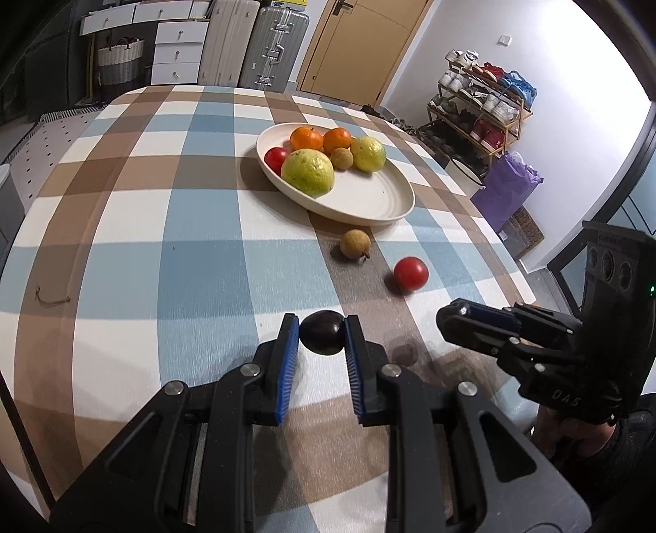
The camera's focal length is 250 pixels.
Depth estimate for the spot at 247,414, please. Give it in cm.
Estimated at 6.5 centimeters.
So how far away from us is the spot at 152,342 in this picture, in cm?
Roughly 12.0 centimeters.
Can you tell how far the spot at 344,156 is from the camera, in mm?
292 millimeters.
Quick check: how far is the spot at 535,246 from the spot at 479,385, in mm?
Best guess: 1487 millimeters.
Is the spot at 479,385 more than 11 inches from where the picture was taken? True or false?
False.
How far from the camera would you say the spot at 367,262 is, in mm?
It's roughly 226 millimeters from the lens.
